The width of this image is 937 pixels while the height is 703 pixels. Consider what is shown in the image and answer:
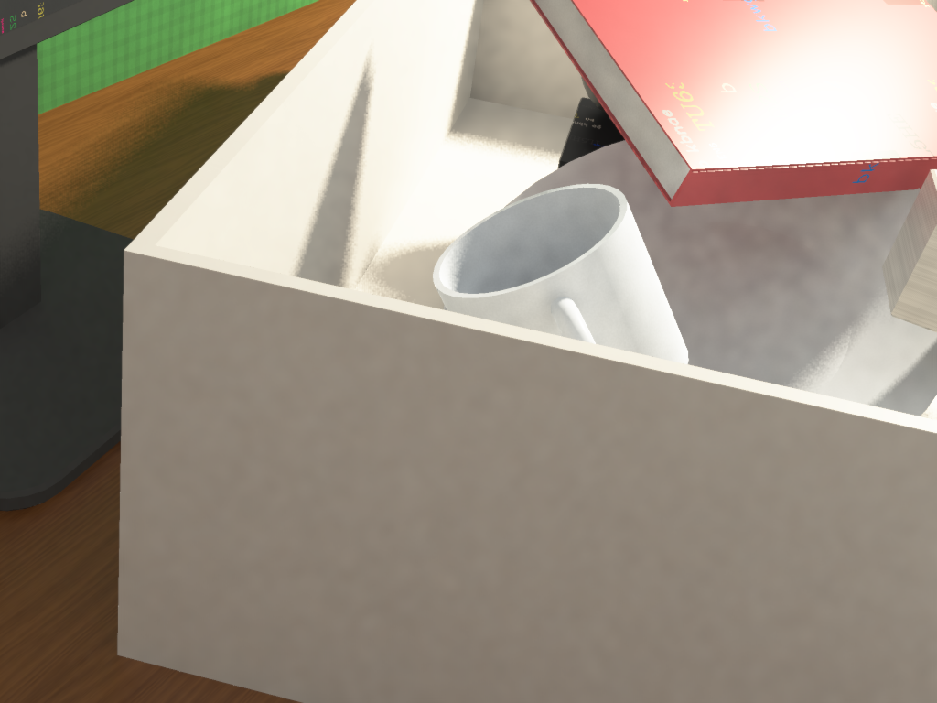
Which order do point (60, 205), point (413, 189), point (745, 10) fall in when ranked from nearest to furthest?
point (745, 10)
point (60, 205)
point (413, 189)

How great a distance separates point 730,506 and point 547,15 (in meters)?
0.33

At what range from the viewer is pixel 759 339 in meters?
0.73

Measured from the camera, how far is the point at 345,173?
72.4 cm

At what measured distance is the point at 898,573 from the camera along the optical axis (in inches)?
18.55

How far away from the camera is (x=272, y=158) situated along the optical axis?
59.0 cm

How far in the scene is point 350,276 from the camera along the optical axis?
792mm

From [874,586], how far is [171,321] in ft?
0.78

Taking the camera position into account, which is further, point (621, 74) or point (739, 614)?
point (621, 74)

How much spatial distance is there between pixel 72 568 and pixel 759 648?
0.27 metres

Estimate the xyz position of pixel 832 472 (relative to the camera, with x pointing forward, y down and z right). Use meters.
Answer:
(0.458, 0.037, 0.110)

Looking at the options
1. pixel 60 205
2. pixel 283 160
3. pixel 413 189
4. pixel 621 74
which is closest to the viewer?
pixel 283 160

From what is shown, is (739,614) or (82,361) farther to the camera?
(82,361)

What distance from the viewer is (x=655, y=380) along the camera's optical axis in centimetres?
45.5

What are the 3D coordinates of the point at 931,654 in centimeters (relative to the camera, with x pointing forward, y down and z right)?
(48.3, 9.6, 14.8)

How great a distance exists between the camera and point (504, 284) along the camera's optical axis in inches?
26.53

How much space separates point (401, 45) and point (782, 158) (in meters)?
0.22

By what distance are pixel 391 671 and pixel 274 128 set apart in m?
0.21

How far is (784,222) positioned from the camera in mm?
777

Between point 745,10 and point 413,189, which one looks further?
point 413,189

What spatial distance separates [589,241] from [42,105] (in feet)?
1.45

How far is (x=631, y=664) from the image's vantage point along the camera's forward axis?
511mm

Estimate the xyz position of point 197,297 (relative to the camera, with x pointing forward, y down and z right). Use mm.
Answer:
(475, -17, -85)
